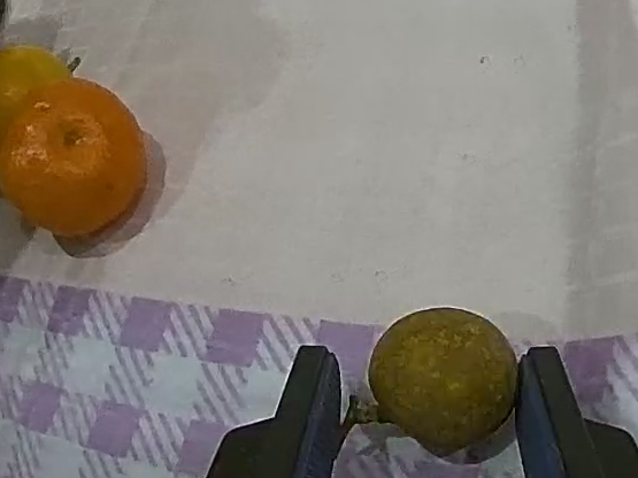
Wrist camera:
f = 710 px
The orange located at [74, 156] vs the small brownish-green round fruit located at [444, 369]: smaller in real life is the small brownish-green round fruit.
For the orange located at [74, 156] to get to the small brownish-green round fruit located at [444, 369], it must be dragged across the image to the right.
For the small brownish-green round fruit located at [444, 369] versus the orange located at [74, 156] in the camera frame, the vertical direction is down.
